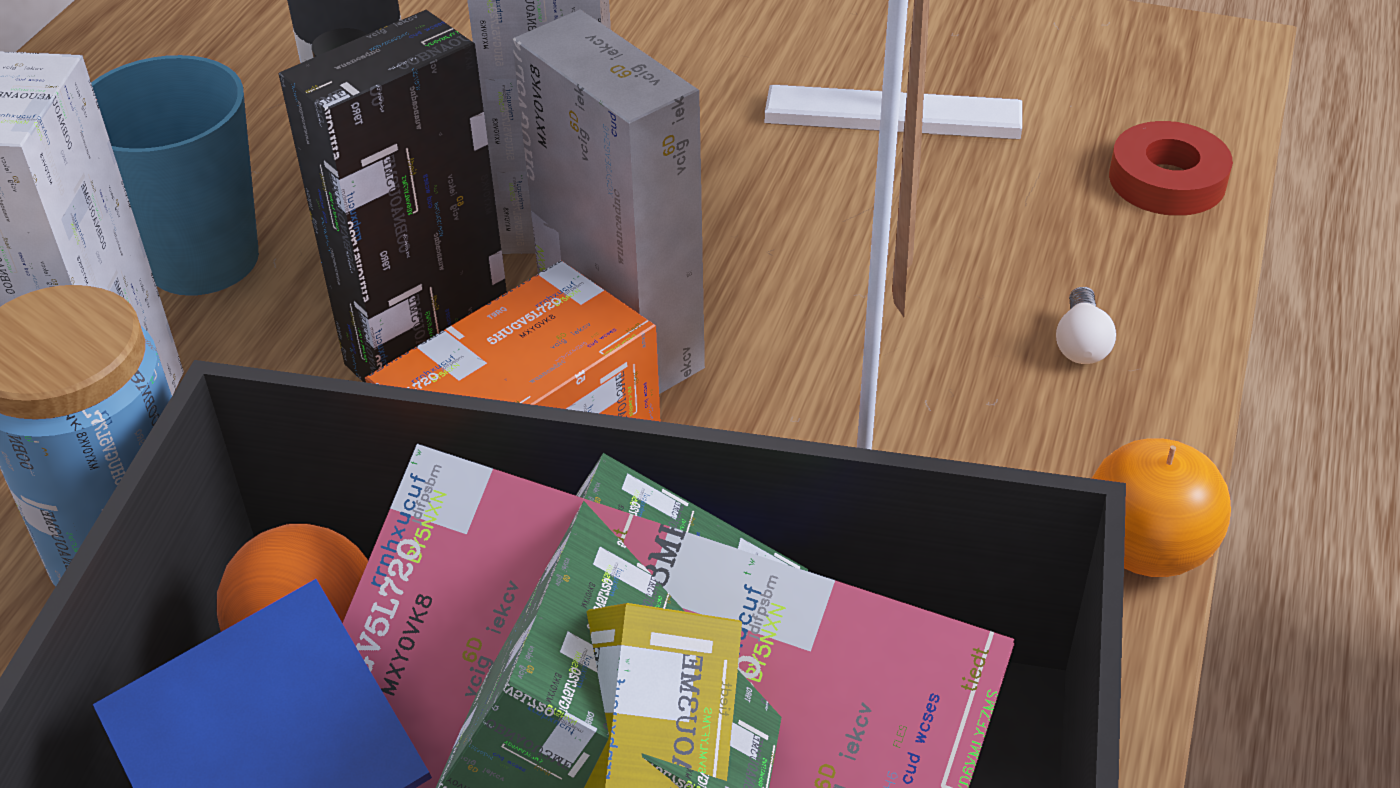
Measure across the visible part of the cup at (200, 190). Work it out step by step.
Real size ~ 13.2 cm
Edges: (158, 57), (231, 285)
Size in pixels = sqrt((231 - 158)**2 + (285 - 57)**2) = 239 px
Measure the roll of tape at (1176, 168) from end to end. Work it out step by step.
Real size ~ 6.8 cm
Edges: (1112, 156), (1228, 179)
Size in pixels = sqrt((1228 - 1112)**2 + (179 - 156)**2) = 118 px
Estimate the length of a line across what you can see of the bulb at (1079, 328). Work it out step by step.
Real size ~ 2.9 cm
Edges: (1057, 343), (1104, 313)
Size in pixels = sqrt((1104 - 1057)**2 + (343 - 313)**2) = 56 px
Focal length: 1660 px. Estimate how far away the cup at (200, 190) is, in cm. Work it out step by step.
Depth = focal length * real size / size in pixels = 1660 * 13.2 / 239 = 91.7 cm
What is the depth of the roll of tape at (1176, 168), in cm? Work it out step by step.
Depth = focal length * real size / size in pixels = 1660 * 6.8 / 118 = 95.7 cm
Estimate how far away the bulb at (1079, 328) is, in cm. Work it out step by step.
Depth = focal length * real size / size in pixels = 1660 * 2.9 / 56 = 86.0 cm
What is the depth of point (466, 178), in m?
0.83
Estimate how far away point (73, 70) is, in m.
0.75
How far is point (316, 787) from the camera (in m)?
0.59
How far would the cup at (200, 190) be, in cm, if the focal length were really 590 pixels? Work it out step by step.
Depth = focal length * real size / size in pixels = 590 * 13.2 / 239 = 32.6 cm
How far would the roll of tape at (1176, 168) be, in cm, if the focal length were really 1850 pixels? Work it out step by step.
Depth = focal length * real size / size in pixels = 1850 * 6.8 / 118 = 106.6 cm
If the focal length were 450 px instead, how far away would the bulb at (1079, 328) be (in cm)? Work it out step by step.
Depth = focal length * real size / size in pixels = 450 * 2.9 / 56 = 23.3 cm
